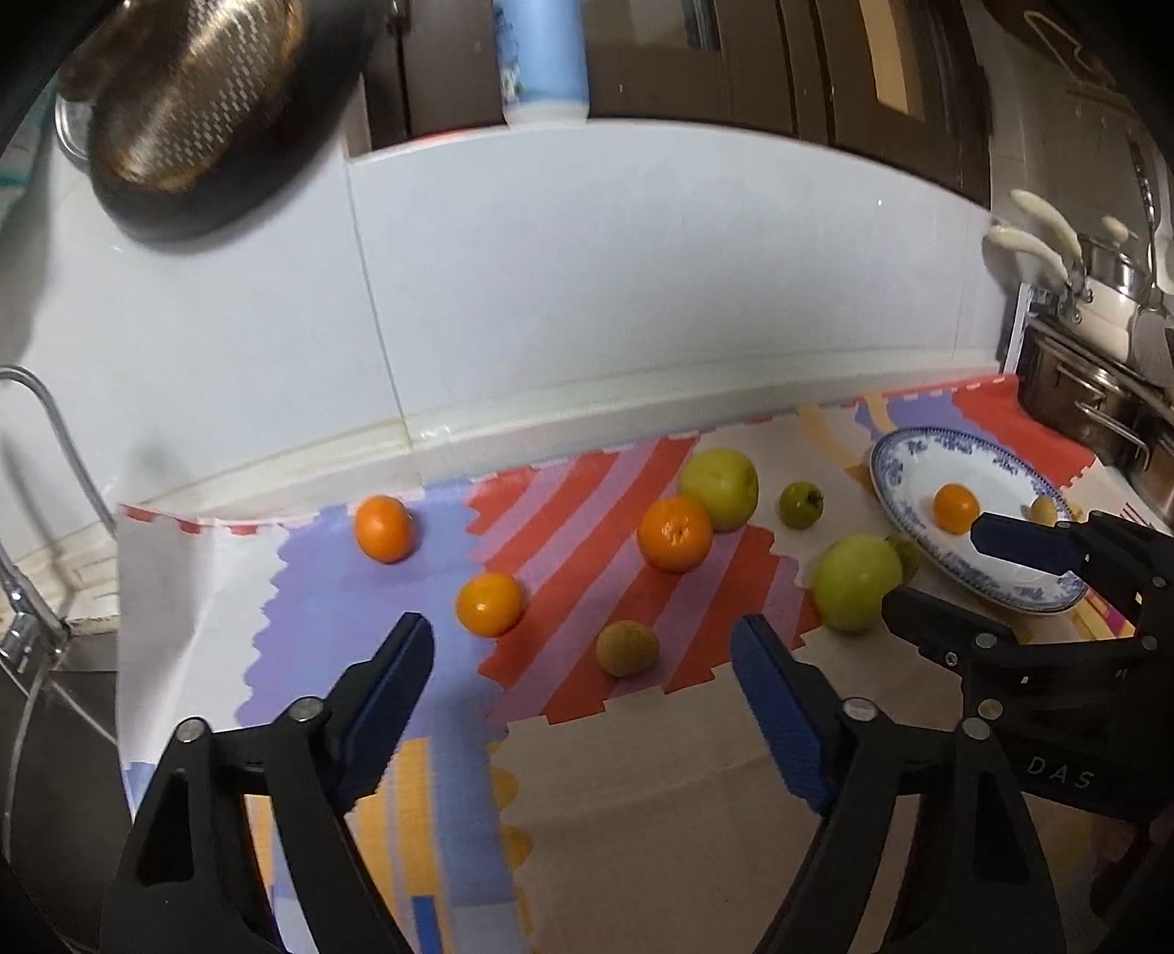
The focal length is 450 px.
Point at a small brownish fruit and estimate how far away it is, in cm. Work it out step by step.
Location: (626, 646)
Edge pixels: (596, 659), (657, 637)
Apparent span = sqrt((657 - 596)^2 + (659 - 637)^2) = 65 px
Actual span: about 2.8 cm
Depth = focal length * actual span / apparent span = 450 * 2.8 / 65 = 19.4 cm
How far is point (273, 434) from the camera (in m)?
0.275
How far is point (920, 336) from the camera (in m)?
0.359
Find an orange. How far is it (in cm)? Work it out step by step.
Location: (489, 602)
Edge pixels: (469, 581), (515, 627)
Apparent span = sqrt((515 - 469)^2 + (627 - 581)^2) = 65 px
Actual span: about 3.2 cm
Depth = focal length * actual span / apparent span = 450 * 3.2 / 65 = 22.2 cm
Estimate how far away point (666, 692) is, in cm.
18.7
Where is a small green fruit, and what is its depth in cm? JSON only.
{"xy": [801, 503], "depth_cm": 24.8}
